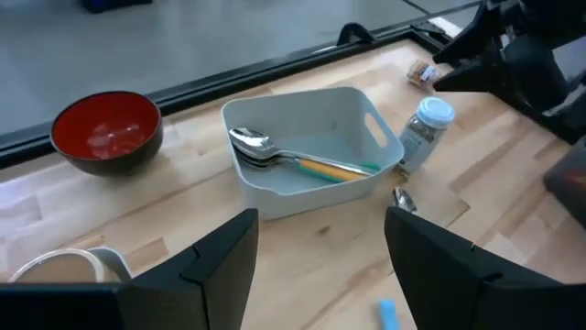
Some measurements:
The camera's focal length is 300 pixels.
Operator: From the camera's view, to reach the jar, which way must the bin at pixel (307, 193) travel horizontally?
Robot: Right
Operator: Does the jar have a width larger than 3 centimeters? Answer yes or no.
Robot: Yes
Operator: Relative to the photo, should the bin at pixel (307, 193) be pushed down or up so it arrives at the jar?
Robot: Up
